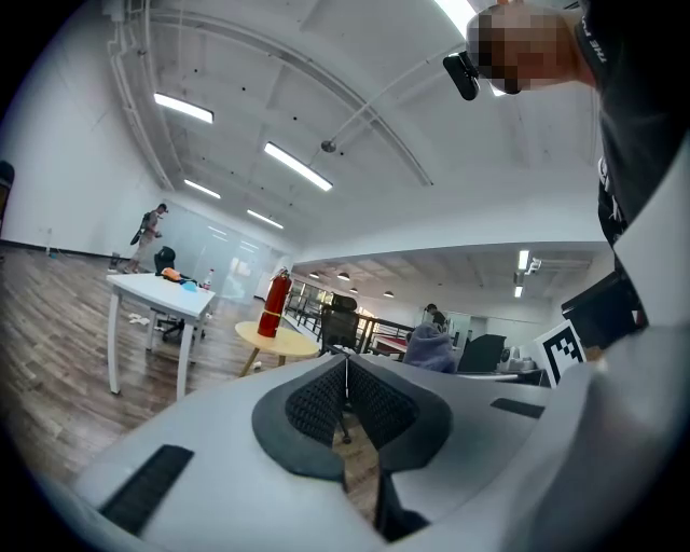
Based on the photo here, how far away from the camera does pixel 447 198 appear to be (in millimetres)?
2217

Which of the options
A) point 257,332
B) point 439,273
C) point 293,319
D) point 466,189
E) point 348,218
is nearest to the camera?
point 257,332

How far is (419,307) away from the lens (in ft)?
19.588

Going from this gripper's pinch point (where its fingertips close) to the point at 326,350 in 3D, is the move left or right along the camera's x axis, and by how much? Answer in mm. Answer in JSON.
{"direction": "left", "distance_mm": 185}

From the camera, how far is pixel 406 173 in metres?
2.678

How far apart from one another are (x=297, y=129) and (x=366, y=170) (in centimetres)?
156.1

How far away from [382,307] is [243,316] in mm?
5087

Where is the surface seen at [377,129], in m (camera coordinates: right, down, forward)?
(0.448, -2.080, 1.845)

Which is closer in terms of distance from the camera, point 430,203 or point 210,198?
point 430,203

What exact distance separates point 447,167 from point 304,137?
8.644 feet

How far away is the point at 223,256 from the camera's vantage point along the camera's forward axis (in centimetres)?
489.8

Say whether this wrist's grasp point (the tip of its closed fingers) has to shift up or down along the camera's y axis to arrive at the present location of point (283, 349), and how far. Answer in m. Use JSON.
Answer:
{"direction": "down", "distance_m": 0.379}

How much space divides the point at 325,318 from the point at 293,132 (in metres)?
3.330

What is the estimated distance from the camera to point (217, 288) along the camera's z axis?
4731 millimetres

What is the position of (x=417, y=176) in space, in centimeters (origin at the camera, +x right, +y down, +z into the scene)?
(122.9, -171.4, 242.6)

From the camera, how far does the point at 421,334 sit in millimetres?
191

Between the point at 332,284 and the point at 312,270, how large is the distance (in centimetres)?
99.1

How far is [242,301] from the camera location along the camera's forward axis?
5.269 meters

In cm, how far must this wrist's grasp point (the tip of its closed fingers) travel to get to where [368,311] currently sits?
695.0

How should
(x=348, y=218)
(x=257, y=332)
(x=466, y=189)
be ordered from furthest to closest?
(x=348, y=218) → (x=466, y=189) → (x=257, y=332)

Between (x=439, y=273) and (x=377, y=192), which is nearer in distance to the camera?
(x=377, y=192)

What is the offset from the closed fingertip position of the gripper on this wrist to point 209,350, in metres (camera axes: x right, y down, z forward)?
(-1.726, 0.897, 1.477)

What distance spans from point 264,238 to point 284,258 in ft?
3.515

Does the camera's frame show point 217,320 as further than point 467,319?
No

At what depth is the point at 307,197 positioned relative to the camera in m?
4.575

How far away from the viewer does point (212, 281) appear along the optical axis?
4642mm

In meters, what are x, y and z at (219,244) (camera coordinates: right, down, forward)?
(-4.428, -1.097, 4.802)
